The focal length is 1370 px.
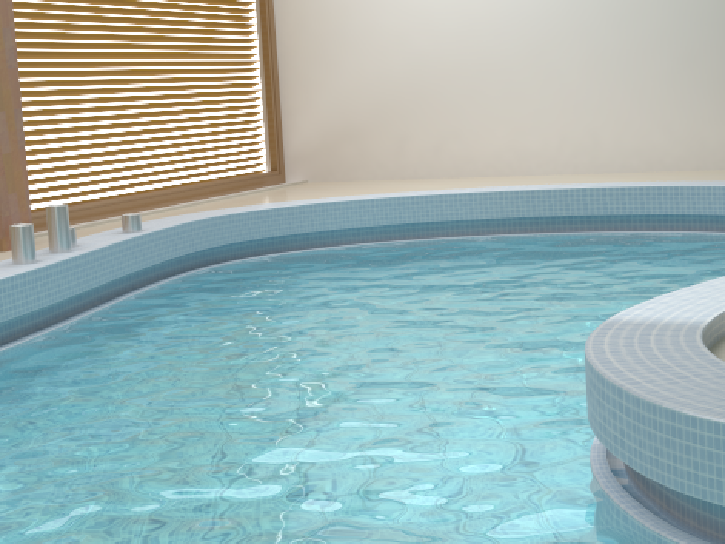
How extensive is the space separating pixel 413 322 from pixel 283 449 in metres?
2.23

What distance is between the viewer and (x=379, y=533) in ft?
11.6

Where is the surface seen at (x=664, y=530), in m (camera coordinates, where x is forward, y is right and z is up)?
(3.34, 0.75, -0.64)

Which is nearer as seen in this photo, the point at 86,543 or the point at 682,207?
the point at 86,543

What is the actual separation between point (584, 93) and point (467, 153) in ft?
4.07

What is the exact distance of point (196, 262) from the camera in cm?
925

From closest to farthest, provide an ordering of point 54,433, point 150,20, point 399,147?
point 54,433
point 150,20
point 399,147

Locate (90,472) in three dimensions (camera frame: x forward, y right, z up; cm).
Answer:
(436, -83, -62)

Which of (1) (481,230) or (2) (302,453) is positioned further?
(1) (481,230)

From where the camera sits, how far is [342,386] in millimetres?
5314

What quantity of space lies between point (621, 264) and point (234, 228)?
2757mm

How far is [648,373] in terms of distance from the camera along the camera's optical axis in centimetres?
360

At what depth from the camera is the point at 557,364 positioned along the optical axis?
5409 mm

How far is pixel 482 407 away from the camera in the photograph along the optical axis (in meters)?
4.79

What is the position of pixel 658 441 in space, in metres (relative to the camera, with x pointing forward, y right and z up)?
(3.30, 0.72, -0.42)

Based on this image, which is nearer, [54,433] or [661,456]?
[661,456]

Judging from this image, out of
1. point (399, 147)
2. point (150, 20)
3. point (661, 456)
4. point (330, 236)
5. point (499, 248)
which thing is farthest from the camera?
point (399, 147)

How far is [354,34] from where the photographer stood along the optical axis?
12808mm

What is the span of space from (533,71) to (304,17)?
231 centimetres

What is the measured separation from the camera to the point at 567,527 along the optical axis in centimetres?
346

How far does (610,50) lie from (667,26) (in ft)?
1.79

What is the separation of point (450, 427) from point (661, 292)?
2.77 metres

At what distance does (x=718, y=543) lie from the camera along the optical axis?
3250 mm
